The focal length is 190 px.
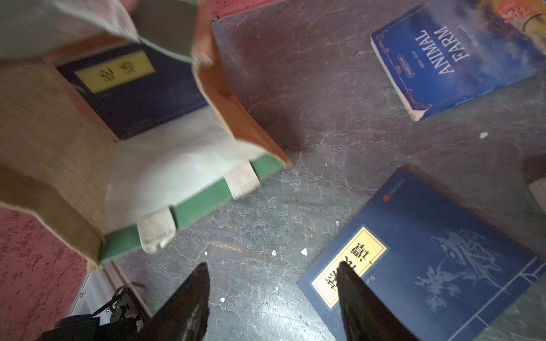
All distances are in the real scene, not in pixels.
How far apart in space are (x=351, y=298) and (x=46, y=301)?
78.6 centimetres

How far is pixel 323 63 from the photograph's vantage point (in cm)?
34.8

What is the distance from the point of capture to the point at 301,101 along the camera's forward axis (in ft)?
1.143

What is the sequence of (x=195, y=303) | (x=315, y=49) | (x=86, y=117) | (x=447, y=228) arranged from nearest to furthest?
(x=195, y=303), (x=447, y=228), (x=86, y=117), (x=315, y=49)

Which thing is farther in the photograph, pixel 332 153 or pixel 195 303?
pixel 332 153

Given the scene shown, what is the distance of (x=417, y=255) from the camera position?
0.677 ft

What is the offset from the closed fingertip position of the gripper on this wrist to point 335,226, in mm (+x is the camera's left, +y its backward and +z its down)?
(-88, -162, 24)

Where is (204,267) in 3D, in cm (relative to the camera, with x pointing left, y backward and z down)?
(3.2, -9.4, 4.6)

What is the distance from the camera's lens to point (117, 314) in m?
0.404

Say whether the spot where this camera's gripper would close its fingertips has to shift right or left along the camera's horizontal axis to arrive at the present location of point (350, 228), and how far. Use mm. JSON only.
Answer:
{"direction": "right", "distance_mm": 102}

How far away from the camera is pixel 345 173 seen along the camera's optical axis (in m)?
0.272

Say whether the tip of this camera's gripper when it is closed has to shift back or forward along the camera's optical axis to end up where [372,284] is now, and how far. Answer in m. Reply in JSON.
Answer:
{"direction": "forward", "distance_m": 0.123}

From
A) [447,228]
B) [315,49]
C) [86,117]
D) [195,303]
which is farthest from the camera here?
[315,49]

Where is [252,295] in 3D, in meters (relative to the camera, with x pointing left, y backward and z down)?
(0.027, -0.287, 0.179)

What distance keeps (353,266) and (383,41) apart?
0.300 meters

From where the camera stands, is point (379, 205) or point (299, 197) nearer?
point (379, 205)

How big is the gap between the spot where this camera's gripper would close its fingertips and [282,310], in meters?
0.210

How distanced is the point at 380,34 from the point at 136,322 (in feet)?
2.091

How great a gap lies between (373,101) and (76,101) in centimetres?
40.7

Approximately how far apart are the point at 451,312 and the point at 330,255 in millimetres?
117

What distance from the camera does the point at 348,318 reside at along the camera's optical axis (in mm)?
82

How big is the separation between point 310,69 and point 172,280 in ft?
1.531

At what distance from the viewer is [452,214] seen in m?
0.202

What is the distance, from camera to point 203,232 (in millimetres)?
374

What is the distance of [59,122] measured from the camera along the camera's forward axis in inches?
8.82

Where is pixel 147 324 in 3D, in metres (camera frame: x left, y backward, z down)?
(0.039, -0.062, 0.047)
